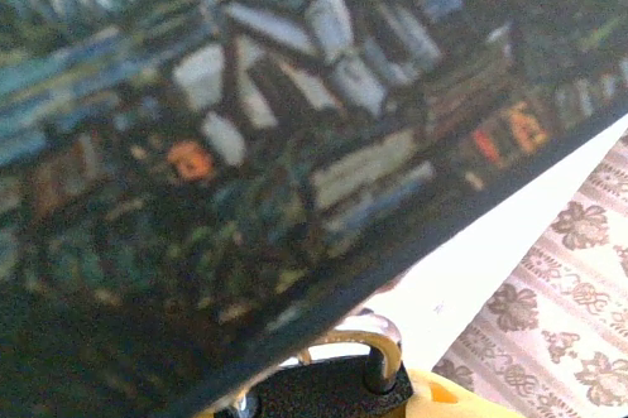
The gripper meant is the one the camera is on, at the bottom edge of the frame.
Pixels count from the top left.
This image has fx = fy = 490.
Query: distance from camera to the tiny black padlock seen at (314, 411)? In centimeters, please. Number only.
Result: 8.2
